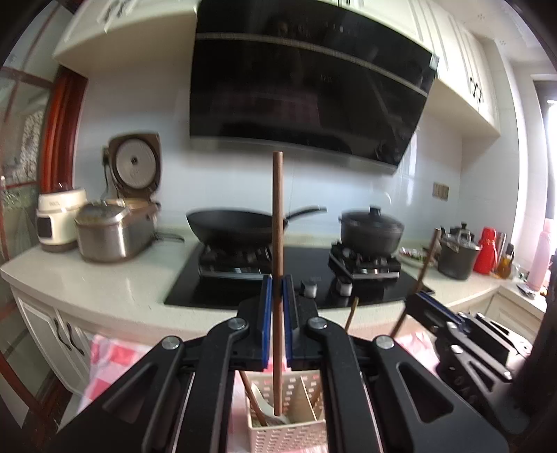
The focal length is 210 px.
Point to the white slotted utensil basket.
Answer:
[288,437]

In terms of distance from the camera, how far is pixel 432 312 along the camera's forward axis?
0.403ft

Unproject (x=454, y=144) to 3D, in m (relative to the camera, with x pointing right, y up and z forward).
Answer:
(1.215, 0.584, 1.020)

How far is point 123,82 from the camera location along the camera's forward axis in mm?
661

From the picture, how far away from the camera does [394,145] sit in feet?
2.595

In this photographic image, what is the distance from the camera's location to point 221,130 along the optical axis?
0.714m

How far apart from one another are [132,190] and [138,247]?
29.7cm

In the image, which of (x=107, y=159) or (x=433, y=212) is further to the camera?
(x=433, y=212)

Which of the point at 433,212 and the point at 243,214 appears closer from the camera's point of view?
the point at 243,214

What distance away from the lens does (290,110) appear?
68.6cm

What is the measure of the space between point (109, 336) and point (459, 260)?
121.9 centimetres

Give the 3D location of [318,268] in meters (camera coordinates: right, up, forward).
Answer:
(0.140, -0.135, 0.721)

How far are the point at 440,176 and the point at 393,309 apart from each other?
3.552 ft

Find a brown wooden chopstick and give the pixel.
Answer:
[277, 223]

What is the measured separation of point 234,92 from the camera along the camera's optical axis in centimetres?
61.9

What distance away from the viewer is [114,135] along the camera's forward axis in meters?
0.739

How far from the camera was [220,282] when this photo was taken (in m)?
0.557

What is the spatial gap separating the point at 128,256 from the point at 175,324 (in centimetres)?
36.3

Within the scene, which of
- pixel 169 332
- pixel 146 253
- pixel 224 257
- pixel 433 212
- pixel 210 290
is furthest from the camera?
pixel 433 212
